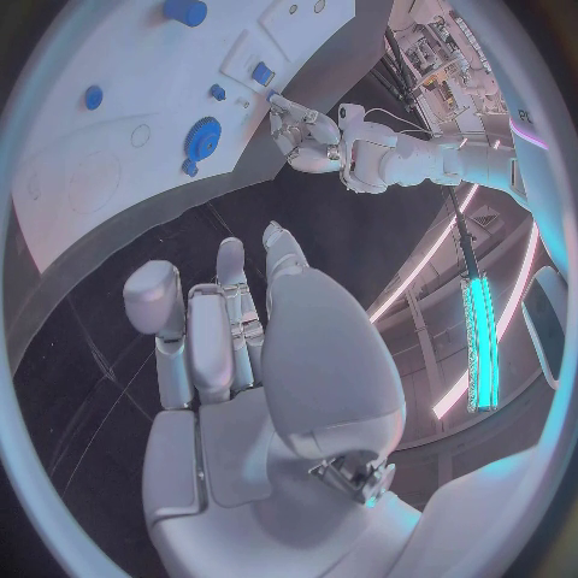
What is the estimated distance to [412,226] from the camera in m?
1.063

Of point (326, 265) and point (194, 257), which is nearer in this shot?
point (194, 257)

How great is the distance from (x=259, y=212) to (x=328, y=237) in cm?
48.1

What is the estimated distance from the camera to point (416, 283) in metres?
2.409

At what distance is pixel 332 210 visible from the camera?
1.019 metres

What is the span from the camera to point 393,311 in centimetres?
252.1

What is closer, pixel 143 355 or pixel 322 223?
pixel 143 355

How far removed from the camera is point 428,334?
1.796 meters

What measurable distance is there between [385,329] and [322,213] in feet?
8.095

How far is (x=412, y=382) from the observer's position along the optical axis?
209.1 cm

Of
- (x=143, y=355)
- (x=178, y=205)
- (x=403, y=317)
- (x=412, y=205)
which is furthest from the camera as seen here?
(x=403, y=317)

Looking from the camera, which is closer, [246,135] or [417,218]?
[246,135]

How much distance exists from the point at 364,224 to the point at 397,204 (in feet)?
1.114

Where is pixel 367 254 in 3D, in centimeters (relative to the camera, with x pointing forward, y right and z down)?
(111.4, 63.5, -20.4)

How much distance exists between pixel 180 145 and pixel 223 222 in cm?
86.7

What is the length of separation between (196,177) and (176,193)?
0.048 meters

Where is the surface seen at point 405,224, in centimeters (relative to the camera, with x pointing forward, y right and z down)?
(105.3, 98.1, -41.3)

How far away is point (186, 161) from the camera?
0.646 feet

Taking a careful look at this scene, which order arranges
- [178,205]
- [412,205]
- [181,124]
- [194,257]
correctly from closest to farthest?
[181,124]
[178,205]
[194,257]
[412,205]

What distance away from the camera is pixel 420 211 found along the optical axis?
1022mm

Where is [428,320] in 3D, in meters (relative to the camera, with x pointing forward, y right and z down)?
(2.167, 2.551, 0.455)

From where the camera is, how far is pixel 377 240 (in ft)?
3.559

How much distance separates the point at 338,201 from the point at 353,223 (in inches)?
6.38
